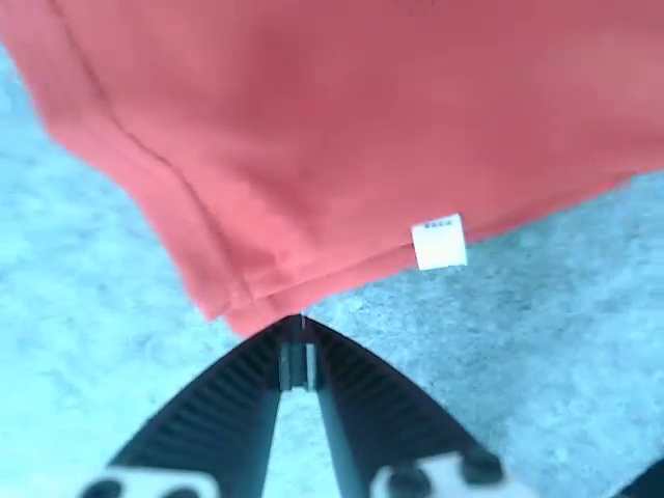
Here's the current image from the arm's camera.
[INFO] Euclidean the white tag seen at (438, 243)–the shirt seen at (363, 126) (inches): 2
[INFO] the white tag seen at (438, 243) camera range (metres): 0.16
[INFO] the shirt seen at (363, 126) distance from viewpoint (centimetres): 14
